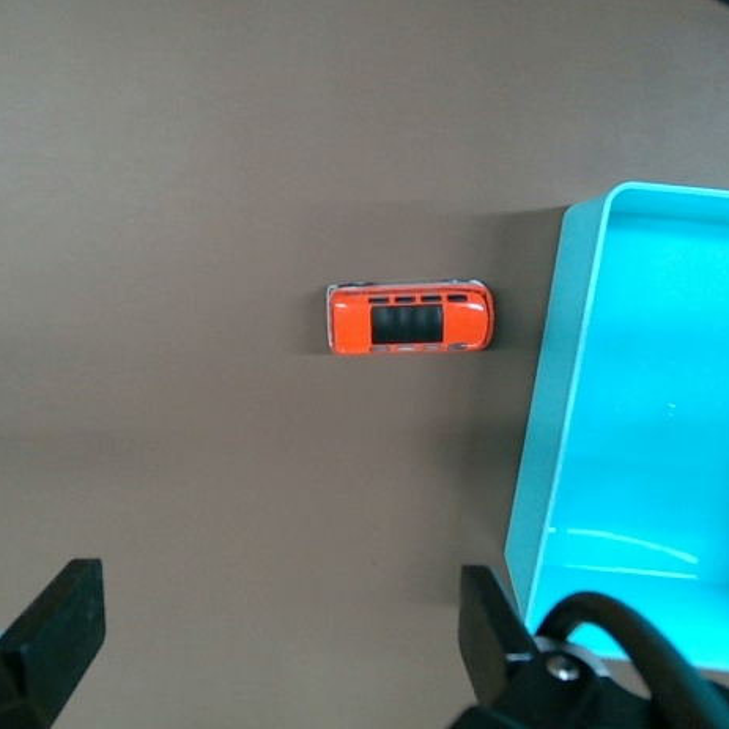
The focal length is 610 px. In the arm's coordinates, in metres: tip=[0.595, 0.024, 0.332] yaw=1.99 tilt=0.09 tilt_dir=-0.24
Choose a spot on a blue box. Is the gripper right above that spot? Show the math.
Blue box: pixel (671, 493)
Where the gripper would land: (331, 352)
Offset right in the image ≈ 0.276 m
Offset up in the image ≈ -0.118 m
Image right, in the arm's axes = (cos(yaw), sin(yaw)) = (cos(1.99), sin(1.99)) = (-0.407, 0.913)
Image up, in the arm's axes = (-sin(yaw), cos(yaw)) = (-0.913, -0.407)
Move = offset right * image right + offset up * image up = 0.276 * (-0.407, 0.913) + (-0.118) * (-0.913, -0.407) = (-0.005, 0.300) m
Target = tip + move = (0.595, 0.024) + (-0.005, 0.300) = (0.590, 0.324) m
Distance to move = sqrt((-0.005)^2 + 0.300^2) = 0.300 m
Lined up (within 0.02 m)? 0.300 >= 0.02, so no
